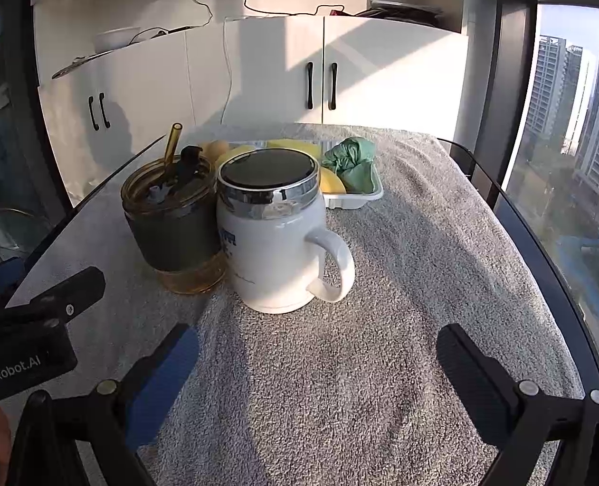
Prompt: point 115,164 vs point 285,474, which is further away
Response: point 115,164

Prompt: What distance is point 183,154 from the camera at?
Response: 243 mm

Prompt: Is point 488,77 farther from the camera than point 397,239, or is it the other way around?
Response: point 488,77

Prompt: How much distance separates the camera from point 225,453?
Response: 154 mm

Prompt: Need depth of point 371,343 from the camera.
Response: 222 mm

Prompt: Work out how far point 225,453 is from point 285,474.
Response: 43 mm

